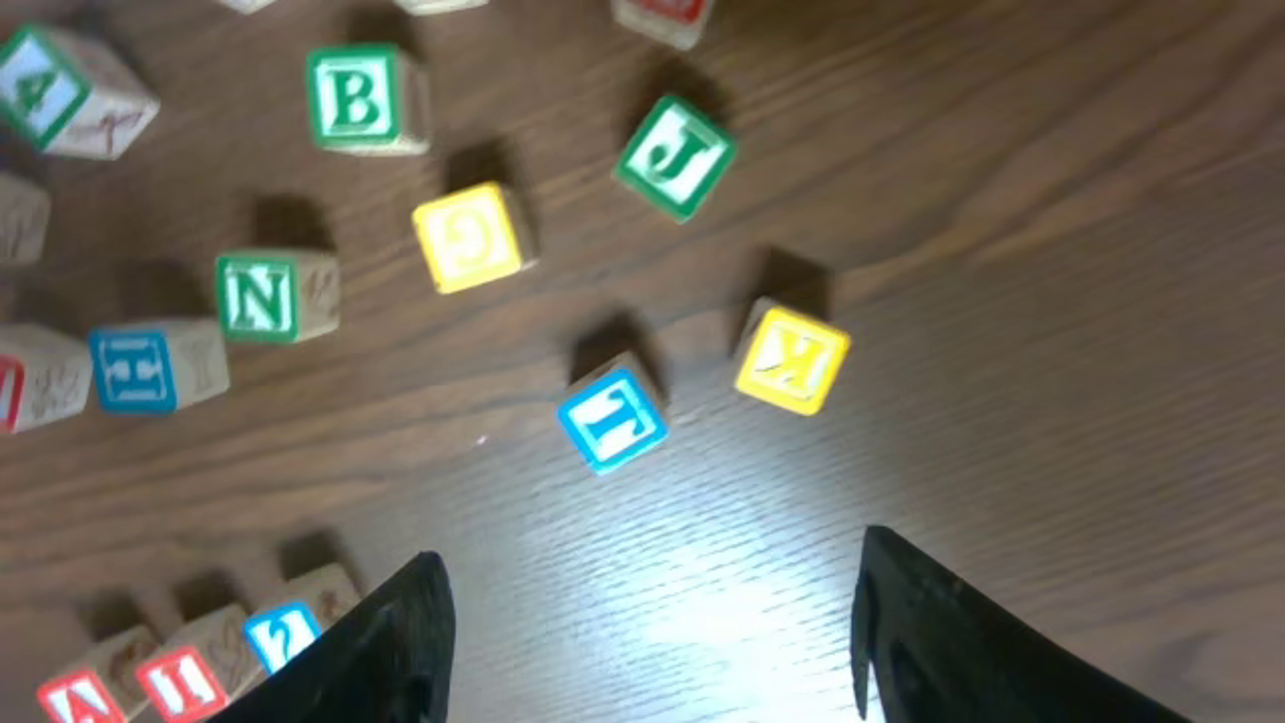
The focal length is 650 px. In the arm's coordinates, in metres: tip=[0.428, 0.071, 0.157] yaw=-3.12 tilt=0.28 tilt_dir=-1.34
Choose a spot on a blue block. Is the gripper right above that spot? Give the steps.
Blue block: at (613, 422)
Going straight down, the gripper lands at: (662, 387)
Offset right in the picture ≈ -0.016 m
Offset up in the picture ≈ -0.009 m
Picture right, in the arm's axes = (cos(yaw), sin(yaw)) = (cos(-3.12), sin(-3.12)) = (-1.000, -0.022)
Picture up, in the arm's axes = (-sin(yaw), cos(yaw)) = (0.022, -1.000)
Move = offset right × picture right + offset up × picture up = -0.016 × (-1.000, -0.022) + (-0.009) × (0.022, -1.000) = (0.016, 0.009) m
New position = tip + move = (0.428, 0.071) + (0.016, 0.009) = (0.444, 0.080) m
Distance to move = √(0.016² + 0.009²) = 0.018 m
Lined up (within 0.02 m)? 0.018 < 0.02, so yes
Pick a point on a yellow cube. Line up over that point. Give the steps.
Yellow cube: at (792, 344)
Going straight down, the gripper lands at: (662, 387)
Offset right in the picture ≈ 0.044 m
Offset up in the picture ≈ 0.020 m
Picture right, in the arm's axes = (cos(yaw), sin(yaw)) = (cos(-3.12), sin(-3.12)) = (-1.000, -0.022)
Picture up, in the arm's axes = (-sin(yaw), cos(yaw)) = (0.022, -1.000)
Move = offset right × picture right + offset up × picture up = 0.044 × (-1.000, -0.022) + 0.020 × (0.022, -1.000) = (-0.044, -0.021) m
New position = tip + move = (0.428, 0.071) + (-0.044, -0.021) = (0.384, 0.050) m
Distance to move = √((-0.044)² + (-0.021)²) = 0.049 m
Already lined up (within 0.02 m)? 0.049 ≥ 0.02, so no
